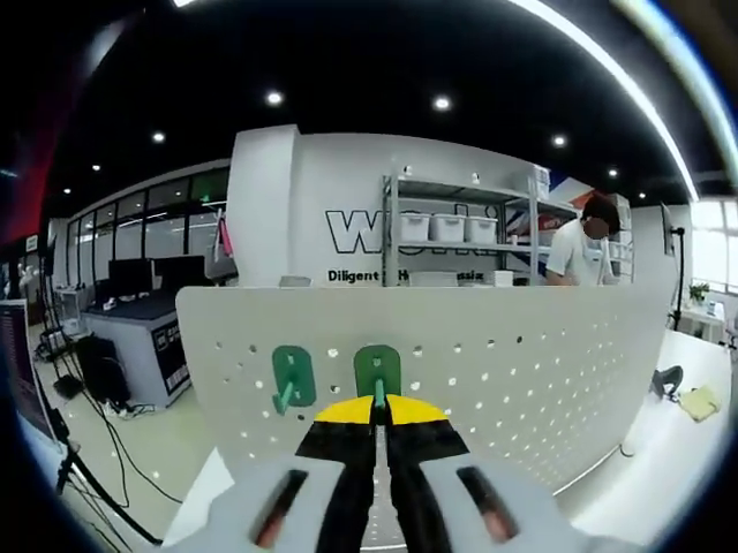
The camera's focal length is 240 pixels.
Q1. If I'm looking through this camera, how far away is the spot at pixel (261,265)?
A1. 218 cm.

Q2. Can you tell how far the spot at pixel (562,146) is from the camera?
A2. Roughly 232 cm.

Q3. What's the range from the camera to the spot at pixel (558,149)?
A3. Around 241 cm.

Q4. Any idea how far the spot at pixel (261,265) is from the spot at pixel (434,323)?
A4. Around 235 cm.

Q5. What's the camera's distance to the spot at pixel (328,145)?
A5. It's about 240 cm away.

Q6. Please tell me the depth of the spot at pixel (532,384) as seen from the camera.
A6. Its depth is about 16 cm.

